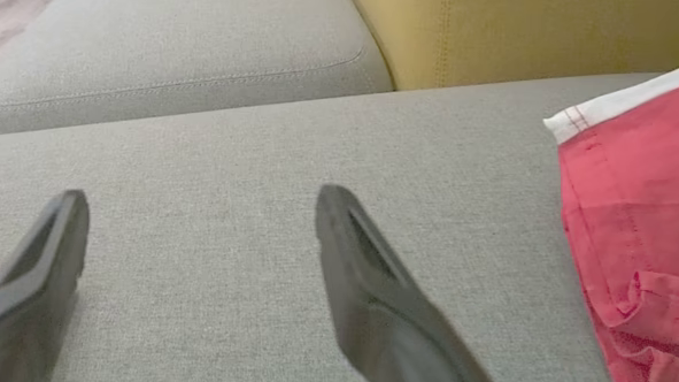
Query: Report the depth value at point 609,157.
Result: 0.315 m
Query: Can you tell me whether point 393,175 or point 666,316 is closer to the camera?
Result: Point 666,316
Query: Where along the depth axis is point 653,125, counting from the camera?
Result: 0.314 m
